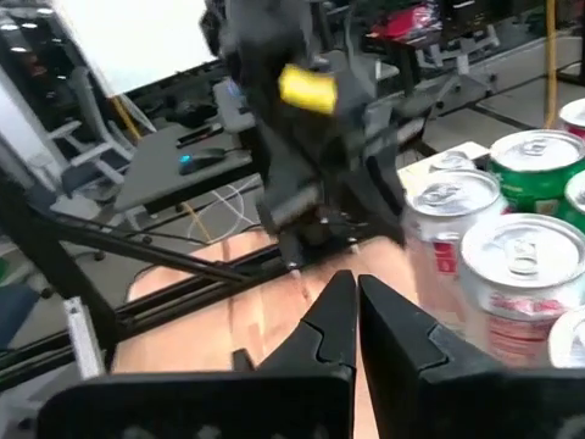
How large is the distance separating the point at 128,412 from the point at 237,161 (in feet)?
3.232

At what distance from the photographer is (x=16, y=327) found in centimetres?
152.7

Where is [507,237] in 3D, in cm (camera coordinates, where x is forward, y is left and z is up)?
(18.9, -10.8, -0.9)

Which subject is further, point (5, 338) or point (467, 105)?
point (467, 105)

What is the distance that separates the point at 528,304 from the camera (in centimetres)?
16.5

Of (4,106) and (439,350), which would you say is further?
(4,106)

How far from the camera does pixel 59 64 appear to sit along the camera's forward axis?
3034 mm

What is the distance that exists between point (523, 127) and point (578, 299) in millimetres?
2731

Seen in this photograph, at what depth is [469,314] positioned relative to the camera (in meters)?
0.189

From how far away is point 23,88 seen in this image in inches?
119.89

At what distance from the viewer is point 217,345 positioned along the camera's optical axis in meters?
0.579

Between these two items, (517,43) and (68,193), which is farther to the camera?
(517,43)

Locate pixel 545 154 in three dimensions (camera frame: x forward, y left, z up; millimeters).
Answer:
(233, -159, 41)

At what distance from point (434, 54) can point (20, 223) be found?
314.7 cm

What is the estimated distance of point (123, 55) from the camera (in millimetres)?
2862

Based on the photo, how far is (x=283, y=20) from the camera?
11.15 inches

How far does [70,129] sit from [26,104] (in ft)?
1.190
